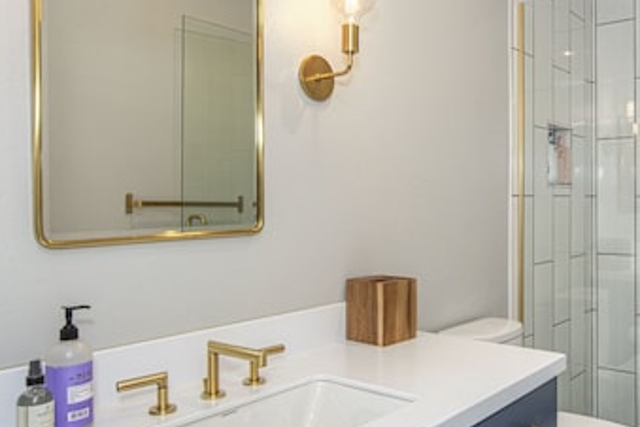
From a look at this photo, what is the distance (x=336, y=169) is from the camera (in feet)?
5.54

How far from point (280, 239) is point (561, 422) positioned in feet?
3.80

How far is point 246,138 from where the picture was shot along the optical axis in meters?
1.47

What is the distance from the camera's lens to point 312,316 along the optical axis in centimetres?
162

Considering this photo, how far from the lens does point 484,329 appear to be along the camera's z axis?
205 centimetres

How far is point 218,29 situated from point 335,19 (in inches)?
15.0

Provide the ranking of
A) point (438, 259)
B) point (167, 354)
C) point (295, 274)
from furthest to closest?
point (438, 259) → point (295, 274) → point (167, 354)

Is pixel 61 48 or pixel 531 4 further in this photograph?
pixel 531 4

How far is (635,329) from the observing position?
2.36 meters

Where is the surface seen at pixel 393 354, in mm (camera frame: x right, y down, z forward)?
(185, 345, 1549)

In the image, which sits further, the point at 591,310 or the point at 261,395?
the point at 591,310

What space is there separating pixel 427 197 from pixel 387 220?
0.21 meters

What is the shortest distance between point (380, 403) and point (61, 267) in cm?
64

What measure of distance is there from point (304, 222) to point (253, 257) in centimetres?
18

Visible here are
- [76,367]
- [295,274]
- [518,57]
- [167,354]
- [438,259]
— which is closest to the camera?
[76,367]

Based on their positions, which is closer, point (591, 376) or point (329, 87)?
point (329, 87)

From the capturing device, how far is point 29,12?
1.15 meters

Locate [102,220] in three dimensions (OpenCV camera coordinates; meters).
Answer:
(-0.39, 0.01, 1.25)

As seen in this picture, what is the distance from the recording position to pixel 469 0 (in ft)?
7.07

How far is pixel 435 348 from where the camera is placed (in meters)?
1.58

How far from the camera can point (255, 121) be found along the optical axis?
4.88 ft

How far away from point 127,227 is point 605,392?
2.10 meters

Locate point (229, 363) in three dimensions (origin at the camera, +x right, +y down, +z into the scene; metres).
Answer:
(-0.19, 0.33, 1.44)
